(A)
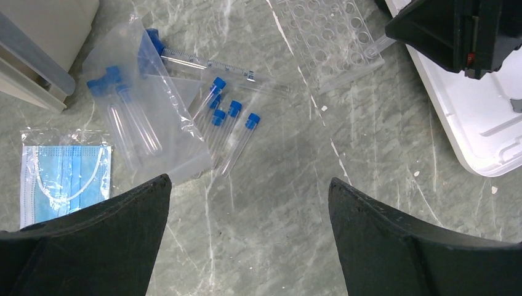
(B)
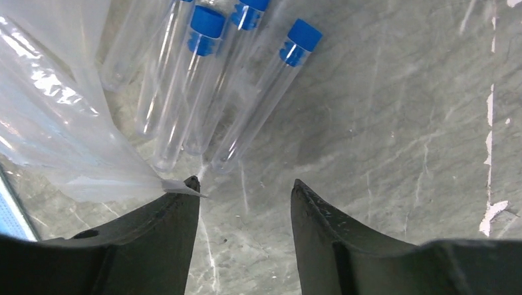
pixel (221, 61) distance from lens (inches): 5.1
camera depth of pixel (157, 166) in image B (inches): 6.3
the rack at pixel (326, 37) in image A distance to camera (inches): 13.2
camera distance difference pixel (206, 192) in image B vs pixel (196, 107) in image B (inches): 1.1
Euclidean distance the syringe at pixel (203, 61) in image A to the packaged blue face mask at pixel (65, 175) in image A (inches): 8.0
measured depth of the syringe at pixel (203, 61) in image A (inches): 12.6
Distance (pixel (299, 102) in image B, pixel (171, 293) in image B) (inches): 3.9
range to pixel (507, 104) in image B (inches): 5.7
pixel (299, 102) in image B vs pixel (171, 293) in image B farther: pixel (299, 102) in image B
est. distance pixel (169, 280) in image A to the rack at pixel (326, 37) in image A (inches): 13.6
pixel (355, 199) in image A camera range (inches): 4.2
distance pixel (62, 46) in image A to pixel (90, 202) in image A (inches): 6.5
